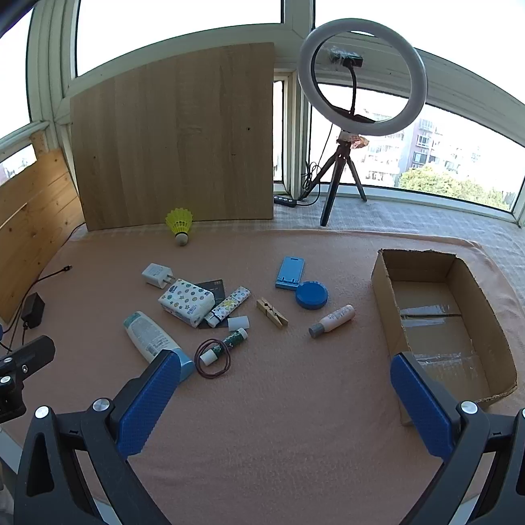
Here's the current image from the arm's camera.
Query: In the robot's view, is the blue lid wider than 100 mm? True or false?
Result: False.
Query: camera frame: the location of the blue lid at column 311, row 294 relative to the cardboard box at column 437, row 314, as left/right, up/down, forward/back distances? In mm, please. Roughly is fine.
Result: 206 mm to the left, 34 mm up, 25 mm forward.
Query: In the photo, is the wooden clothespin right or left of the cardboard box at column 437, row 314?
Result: Left.
